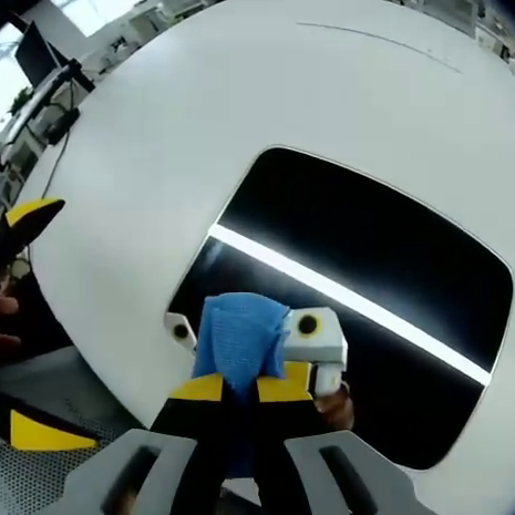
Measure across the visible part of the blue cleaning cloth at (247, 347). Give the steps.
True span ≈ 4.1 cm
Edge pixels: (199, 340), (281, 352)
Span in the image = sqrt((281 - 199)^2 + (352 - 340)^2) = 83 px
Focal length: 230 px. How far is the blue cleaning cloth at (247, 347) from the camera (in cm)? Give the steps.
Distance from the camera = focal length * true span / span in the image = 230 * 4.1 / 83 = 11.4 cm
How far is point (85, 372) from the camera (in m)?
0.175
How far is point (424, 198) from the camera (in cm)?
11.9
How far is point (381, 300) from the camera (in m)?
0.114
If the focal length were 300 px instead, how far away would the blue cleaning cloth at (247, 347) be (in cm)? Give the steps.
Distance from the camera = focal length * true span / span in the image = 300 * 4.1 / 83 = 14.8 cm
